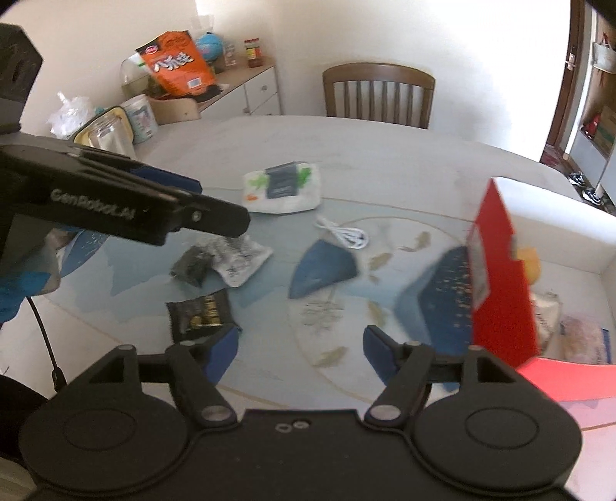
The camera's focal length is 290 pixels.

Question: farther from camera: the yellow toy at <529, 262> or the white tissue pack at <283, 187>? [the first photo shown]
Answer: the white tissue pack

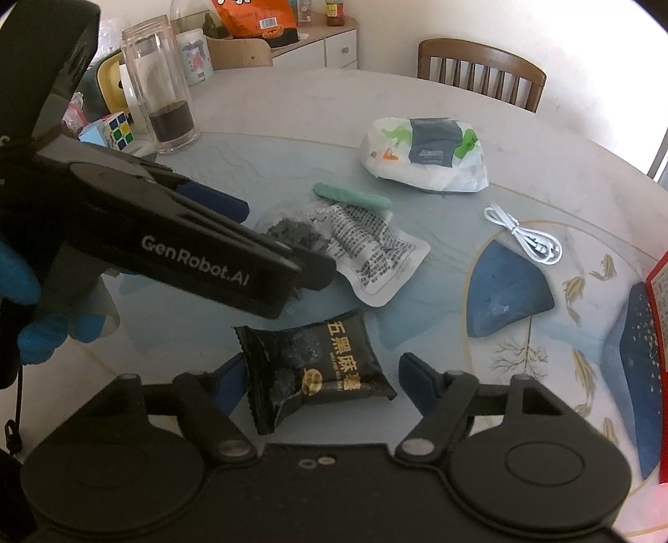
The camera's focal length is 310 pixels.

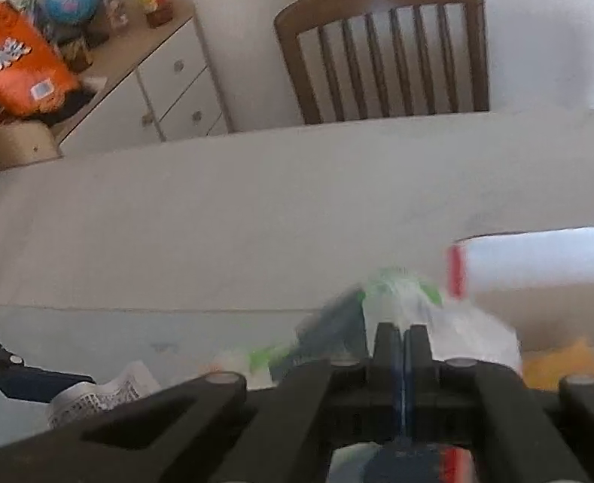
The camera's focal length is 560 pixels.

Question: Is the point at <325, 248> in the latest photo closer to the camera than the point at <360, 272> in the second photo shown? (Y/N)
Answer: N

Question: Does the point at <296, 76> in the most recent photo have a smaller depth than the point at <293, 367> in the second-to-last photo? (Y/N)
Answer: N

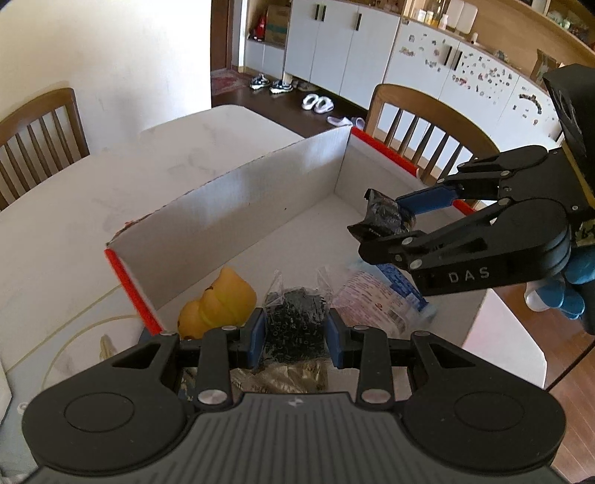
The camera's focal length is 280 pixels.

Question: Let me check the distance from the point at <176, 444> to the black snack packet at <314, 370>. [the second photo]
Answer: 0.088 metres

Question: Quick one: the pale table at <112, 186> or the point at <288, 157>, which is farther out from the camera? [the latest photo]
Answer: the pale table at <112, 186>

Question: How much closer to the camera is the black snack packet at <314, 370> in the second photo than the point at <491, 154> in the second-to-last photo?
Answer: 0.414 metres

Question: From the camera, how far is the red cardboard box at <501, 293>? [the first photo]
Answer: 0.208 metres

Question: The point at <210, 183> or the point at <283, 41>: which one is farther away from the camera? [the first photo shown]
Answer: the point at <283, 41>

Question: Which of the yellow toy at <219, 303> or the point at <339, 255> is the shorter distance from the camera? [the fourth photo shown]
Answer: the yellow toy at <219, 303>

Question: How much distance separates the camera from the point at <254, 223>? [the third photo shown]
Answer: 0.572 metres

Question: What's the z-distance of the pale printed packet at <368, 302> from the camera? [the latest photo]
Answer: 0.232 metres

